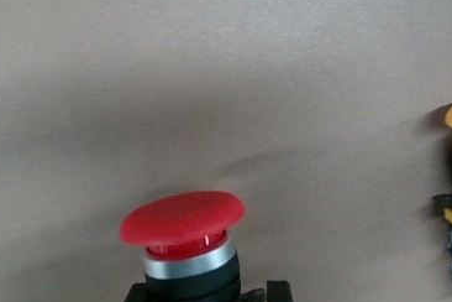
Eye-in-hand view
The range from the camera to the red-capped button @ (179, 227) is 0.140 metres.
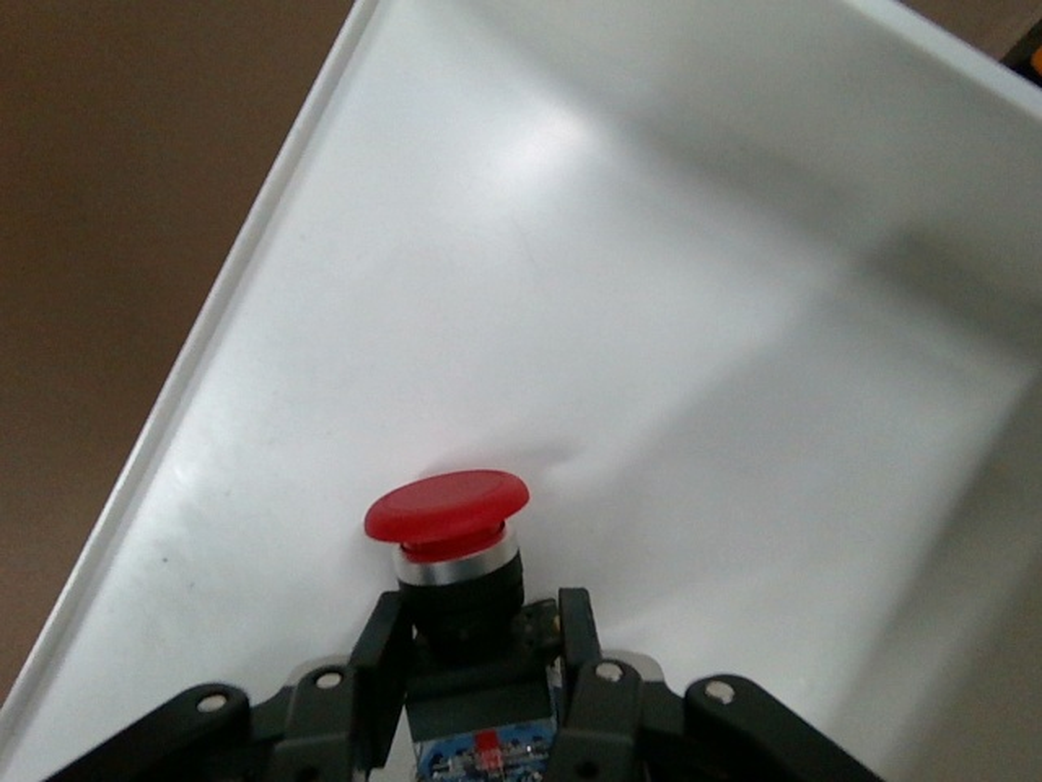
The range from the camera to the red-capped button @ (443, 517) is 0.141 metres.
